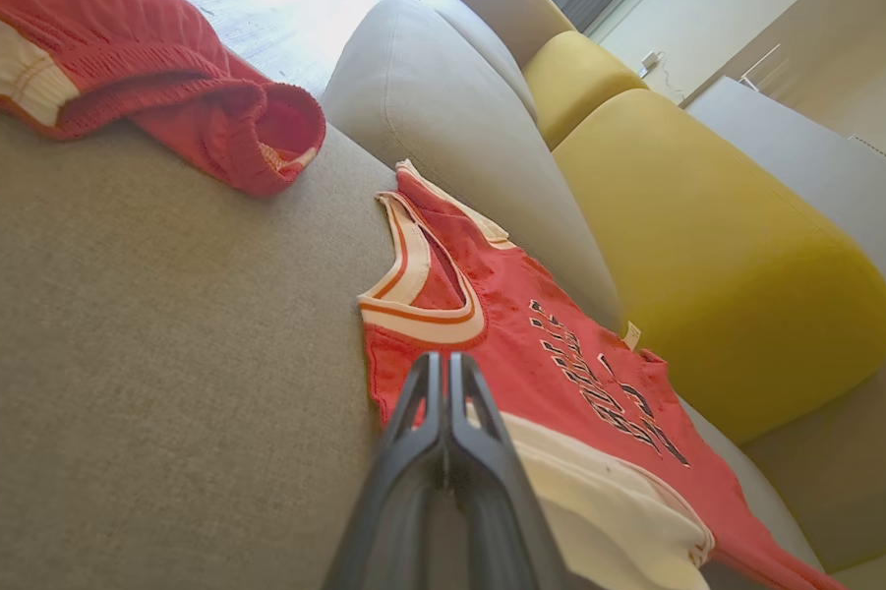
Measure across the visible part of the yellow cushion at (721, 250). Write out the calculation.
Actual span ~ 34.8 cm
Endpoints: (634, 320), (794, 193)
Span in the image = sqrt((794 - 634)**2 + (320 - 193)**2) = 204 px
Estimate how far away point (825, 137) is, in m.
1.129
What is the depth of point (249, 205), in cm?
25.2
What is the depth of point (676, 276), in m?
0.835
